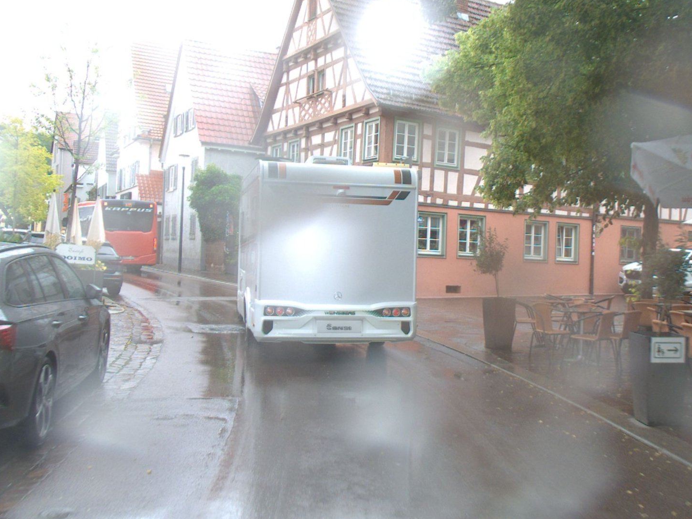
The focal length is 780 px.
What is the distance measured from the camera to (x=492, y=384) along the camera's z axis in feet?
29.2

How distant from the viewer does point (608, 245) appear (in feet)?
89.2

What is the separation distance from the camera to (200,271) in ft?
116

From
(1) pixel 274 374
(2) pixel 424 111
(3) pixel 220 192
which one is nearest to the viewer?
(1) pixel 274 374

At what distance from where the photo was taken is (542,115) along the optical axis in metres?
11.4

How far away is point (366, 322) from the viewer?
1026 centimetres

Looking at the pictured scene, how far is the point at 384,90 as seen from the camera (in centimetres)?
2296

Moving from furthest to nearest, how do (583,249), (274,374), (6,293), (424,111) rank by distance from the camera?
(583,249) → (424,111) → (274,374) → (6,293)

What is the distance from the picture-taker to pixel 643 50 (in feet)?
33.4

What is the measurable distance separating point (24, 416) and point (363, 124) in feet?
64.5

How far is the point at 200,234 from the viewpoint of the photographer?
1483 inches

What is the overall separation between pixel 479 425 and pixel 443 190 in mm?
17403

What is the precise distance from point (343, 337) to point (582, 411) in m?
3.72

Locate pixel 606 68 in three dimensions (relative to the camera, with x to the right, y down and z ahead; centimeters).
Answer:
(364, -254, 1065)

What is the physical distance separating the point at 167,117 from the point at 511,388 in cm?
3694

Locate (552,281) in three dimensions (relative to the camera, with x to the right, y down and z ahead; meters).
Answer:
(6.98, 0.70, 25.87)

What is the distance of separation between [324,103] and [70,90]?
9927mm

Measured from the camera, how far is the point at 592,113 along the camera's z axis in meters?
12.2

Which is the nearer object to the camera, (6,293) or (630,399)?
(6,293)

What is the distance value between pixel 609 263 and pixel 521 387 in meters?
19.9

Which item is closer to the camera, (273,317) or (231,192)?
(273,317)

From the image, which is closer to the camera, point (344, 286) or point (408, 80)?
point (344, 286)

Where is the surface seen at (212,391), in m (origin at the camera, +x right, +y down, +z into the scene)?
(-1.41, 1.33, 8.30)
